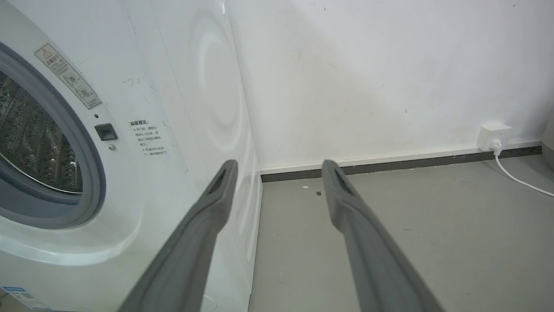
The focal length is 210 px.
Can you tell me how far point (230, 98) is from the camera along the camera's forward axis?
532 mm

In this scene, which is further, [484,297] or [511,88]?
[511,88]

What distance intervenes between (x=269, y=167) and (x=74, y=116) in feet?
2.21

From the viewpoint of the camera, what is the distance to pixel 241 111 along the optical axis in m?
0.64

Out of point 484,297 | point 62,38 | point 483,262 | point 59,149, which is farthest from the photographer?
point 59,149

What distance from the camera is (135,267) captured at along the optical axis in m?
0.39

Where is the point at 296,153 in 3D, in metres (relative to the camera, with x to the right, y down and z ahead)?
(0.083, -0.004, 0.850)

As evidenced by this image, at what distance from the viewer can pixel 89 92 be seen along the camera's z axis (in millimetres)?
250

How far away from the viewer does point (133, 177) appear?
0.31m

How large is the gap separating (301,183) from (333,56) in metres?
0.49

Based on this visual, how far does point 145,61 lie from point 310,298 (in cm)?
58.0

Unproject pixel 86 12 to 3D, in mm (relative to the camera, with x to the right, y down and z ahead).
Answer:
(-180, -135, 192)

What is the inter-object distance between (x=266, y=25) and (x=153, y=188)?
571 millimetres

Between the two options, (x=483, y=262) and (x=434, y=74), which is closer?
(x=483, y=262)

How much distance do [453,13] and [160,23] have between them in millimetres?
804

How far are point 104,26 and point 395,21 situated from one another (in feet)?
2.39

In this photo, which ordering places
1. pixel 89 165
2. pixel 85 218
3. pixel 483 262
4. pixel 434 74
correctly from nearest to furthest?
1. pixel 89 165
2. pixel 85 218
3. pixel 483 262
4. pixel 434 74

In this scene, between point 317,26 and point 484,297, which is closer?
point 484,297

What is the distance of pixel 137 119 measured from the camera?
244 millimetres

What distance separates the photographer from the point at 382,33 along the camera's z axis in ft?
2.10

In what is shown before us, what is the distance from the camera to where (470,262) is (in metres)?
0.52

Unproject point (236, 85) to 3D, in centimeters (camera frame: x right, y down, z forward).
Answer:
(-11.3, -20.1, 61.7)

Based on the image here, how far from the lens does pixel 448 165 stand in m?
0.85
